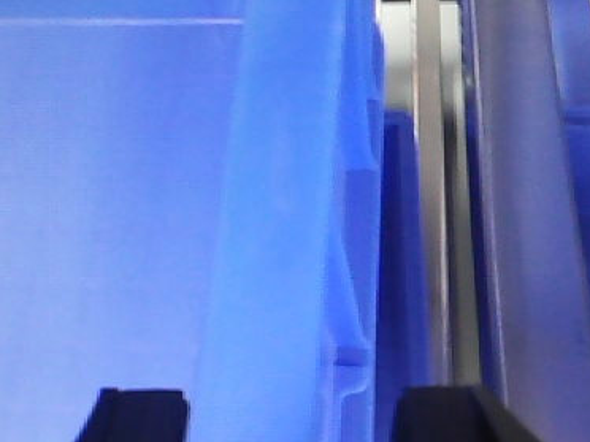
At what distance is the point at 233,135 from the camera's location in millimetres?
133

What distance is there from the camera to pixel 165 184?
0.969 feet

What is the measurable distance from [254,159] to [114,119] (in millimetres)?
187

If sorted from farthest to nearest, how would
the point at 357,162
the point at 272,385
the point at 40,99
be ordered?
1. the point at 40,99
2. the point at 357,162
3. the point at 272,385

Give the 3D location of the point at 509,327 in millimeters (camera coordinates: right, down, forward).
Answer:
(82, 40, 300)

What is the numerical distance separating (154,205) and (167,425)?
197 millimetres

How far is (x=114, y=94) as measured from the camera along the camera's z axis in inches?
12.05

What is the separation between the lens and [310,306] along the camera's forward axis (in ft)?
0.385

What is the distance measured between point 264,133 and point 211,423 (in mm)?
50

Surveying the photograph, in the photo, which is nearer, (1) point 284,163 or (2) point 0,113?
(1) point 284,163

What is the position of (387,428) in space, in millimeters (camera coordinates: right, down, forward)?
(44, 99, 374)

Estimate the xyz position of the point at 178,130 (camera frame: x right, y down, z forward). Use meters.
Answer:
(-0.044, -0.035, 0.300)

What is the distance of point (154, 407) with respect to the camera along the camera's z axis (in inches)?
4.09

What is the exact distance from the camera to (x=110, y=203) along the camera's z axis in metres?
0.292

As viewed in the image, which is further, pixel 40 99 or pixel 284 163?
pixel 40 99

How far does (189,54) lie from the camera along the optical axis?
315 millimetres

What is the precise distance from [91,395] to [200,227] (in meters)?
0.071

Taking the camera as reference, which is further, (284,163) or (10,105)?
(10,105)

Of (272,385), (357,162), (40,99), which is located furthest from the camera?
(40,99)

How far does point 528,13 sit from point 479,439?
32.7 cm

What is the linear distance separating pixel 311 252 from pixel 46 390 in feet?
0.597

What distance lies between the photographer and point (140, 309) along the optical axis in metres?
0.278

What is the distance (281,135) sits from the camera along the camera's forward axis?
0.131 m
